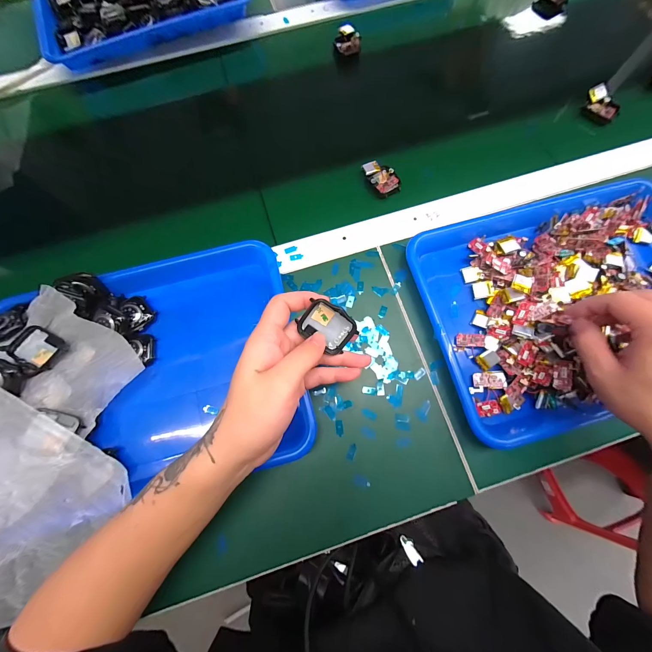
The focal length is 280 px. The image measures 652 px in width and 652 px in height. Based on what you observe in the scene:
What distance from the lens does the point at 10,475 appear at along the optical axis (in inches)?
9.66

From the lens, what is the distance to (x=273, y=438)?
0.622 ft

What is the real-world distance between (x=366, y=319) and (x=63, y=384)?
12.85 inches

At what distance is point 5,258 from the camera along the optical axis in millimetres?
578

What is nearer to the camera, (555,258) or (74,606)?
(74,606)

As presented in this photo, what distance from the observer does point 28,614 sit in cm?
20.0

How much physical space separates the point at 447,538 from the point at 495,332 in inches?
10.91

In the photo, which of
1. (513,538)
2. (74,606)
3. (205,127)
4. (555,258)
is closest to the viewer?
(74,606)

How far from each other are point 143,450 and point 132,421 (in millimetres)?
38

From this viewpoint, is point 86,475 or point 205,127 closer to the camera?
point 86,475

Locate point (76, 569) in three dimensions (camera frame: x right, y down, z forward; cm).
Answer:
(-18.0, 17.6, 20.1)

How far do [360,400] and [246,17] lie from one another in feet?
2.047

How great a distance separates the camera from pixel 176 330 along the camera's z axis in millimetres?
343

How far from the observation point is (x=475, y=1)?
817mm

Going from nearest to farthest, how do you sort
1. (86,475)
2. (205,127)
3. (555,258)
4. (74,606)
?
(74,606)
(86,475)
(555,258)
(205,127)

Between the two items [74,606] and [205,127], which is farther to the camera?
[205,127]

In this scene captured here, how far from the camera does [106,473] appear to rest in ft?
0.896

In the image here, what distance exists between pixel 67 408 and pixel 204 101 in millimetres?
776

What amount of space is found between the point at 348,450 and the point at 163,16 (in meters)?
0.675

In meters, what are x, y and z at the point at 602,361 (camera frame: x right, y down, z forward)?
(0.229, 0.029, 0.230)

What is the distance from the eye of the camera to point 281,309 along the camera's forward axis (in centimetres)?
22.3

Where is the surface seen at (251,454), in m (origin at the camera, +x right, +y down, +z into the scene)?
(-0.051, 0.087, 0.188)

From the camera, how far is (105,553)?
0.198m
